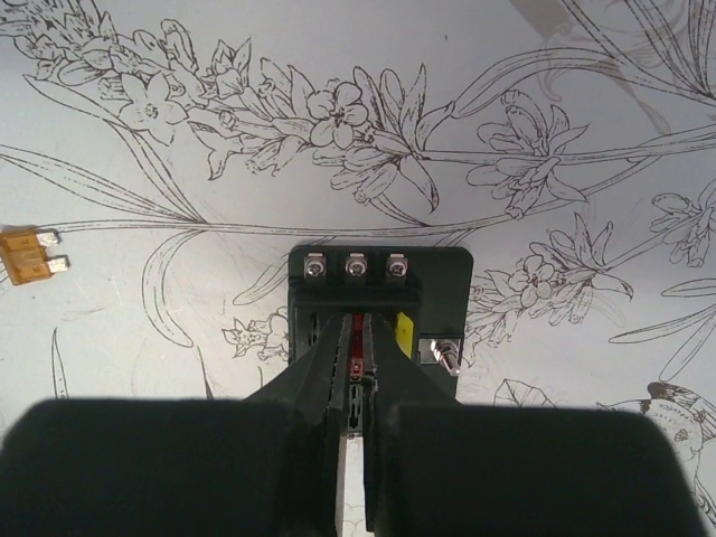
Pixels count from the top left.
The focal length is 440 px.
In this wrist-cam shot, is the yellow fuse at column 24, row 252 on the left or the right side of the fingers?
Left, judging by the image.
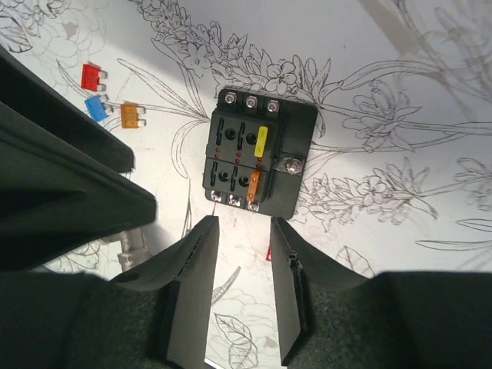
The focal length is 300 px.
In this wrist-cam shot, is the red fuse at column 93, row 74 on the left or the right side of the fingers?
Left, judging by the image.
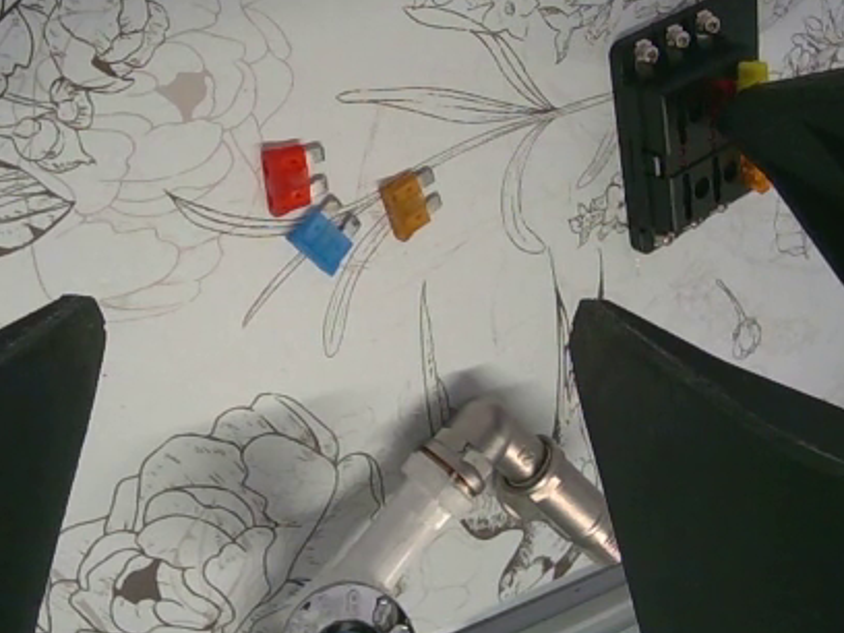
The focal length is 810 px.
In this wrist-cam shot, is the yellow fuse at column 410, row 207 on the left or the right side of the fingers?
Right, judging by the image.
